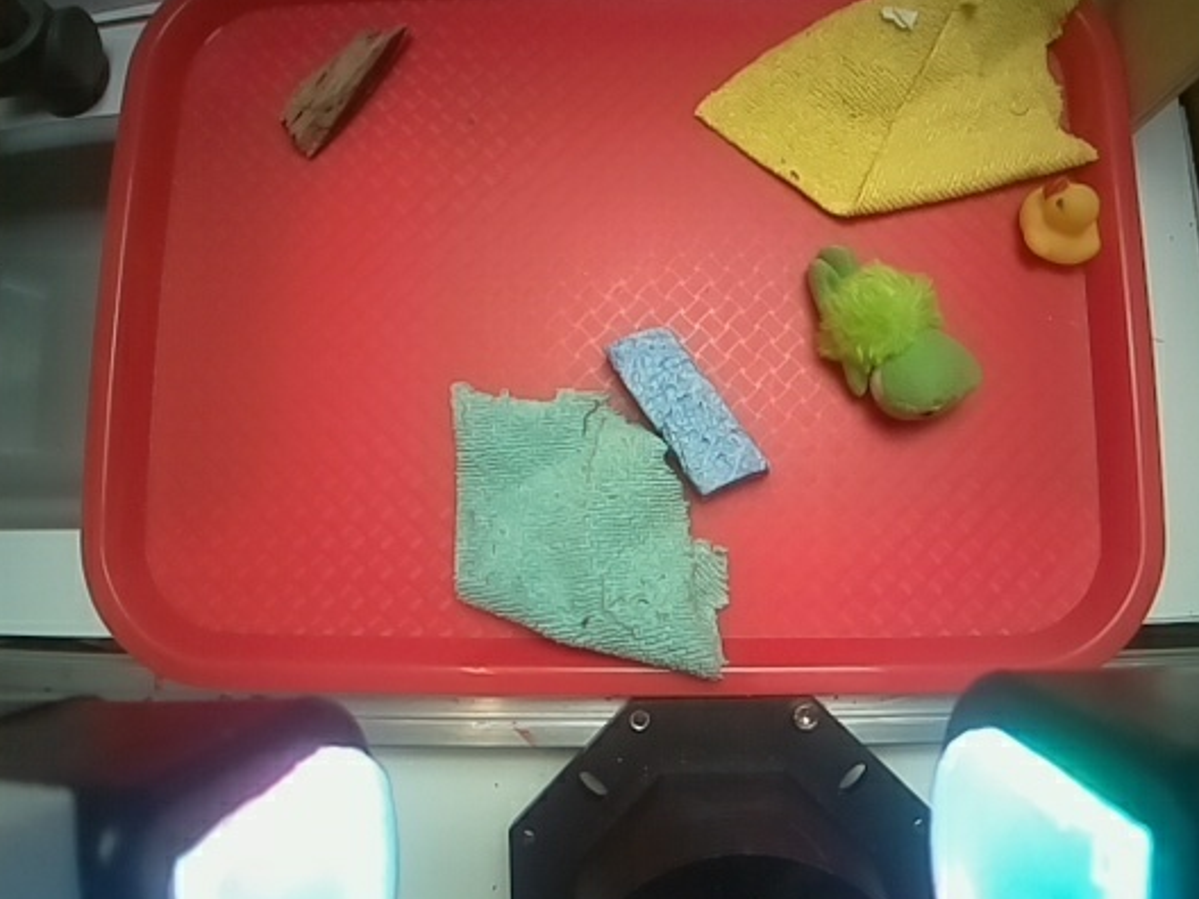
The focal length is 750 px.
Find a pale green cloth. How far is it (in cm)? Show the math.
Pixel: (577, 525)
Edge pixels: (584, 648), (594, 394)
Apparent size = √((594 − 584)² + (648 − 394)²) = 254 px
True size ≈ 10.0 cm
Depth = focal length × true size / apparent size = 750 × 10.0 / 254 = 29.5 cm
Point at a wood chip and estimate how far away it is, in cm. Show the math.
Pixel: (341, 91)
Edge pixels: (291, 142), (384, 30)
Apparent size = √((384 − 291)² + (142 − 30)²) = 146 px
True size ≈ 6.4 cm
Depth = focal length × true size / apparent size = 750 × 6.4 / 146 = 32.9 cm
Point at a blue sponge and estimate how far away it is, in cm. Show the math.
Pixel: (689, 409)
Edge pixels: (634, 333), (735, 482)
Apparent size = √((735 − 634)² + (482 − 333)²) = 180 px
True size ≈ 7.2 cm
Depth = focal length × true size / apparent size = 750 × 7.2 / 180 = 30.0 cm
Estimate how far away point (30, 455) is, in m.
0.323
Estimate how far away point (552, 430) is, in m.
0.299
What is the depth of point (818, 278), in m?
0.300
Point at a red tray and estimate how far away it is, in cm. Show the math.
Pixel: (355, 296)
Edge pixels: (98, 317), (1145, 317)
Apparent size = 1145 − 98 = 1047 px
True size ≈ 43.7 cm
Depth = focal length × true size / apparent size = 750 × 43.7 / 1047 = 31.3 cm
